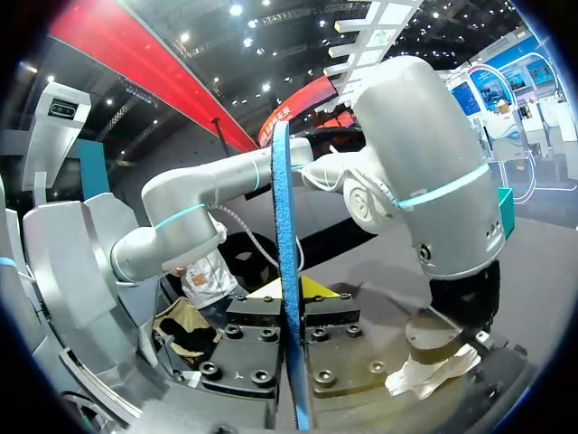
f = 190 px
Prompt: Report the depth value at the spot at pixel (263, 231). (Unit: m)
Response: 2.641 m from the camera.

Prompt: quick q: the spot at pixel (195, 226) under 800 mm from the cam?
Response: yes

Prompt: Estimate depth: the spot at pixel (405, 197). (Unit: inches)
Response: Looks like 5.3 in.

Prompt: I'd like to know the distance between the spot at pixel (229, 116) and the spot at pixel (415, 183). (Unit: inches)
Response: About 296.2 in, straight-line.

